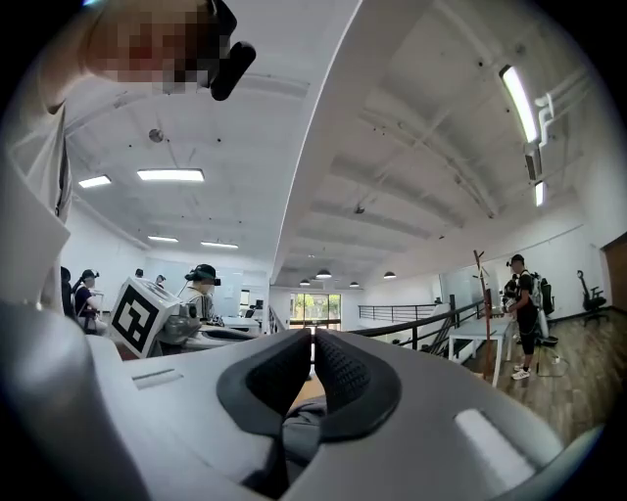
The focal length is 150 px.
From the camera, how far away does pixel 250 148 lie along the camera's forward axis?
225.7 centimetres

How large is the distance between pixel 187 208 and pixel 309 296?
7.335 meters

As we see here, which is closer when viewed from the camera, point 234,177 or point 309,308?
point 234,177

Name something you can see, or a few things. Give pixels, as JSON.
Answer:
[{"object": "grey garment", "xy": [300, 423]}]

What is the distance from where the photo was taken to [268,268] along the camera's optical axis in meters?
6.382

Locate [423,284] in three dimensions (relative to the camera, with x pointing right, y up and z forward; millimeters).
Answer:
(5131, -1418, 5879)

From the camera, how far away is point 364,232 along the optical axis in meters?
5.488

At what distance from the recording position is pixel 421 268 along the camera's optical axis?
5.828 meters

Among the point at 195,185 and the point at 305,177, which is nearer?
the point at 305,177

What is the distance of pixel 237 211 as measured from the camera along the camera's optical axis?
13.870ft

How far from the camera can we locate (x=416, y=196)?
326.7 cm

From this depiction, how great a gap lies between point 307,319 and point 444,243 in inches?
312.61

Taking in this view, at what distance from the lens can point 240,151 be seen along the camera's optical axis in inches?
90.14

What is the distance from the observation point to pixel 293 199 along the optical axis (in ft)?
4.368

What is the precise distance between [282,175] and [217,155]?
1392mm

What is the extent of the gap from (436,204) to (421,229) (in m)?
1.869

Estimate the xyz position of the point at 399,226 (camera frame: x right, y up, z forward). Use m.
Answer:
(3.103, 0.978, 4.859)

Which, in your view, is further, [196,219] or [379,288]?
[379,288]
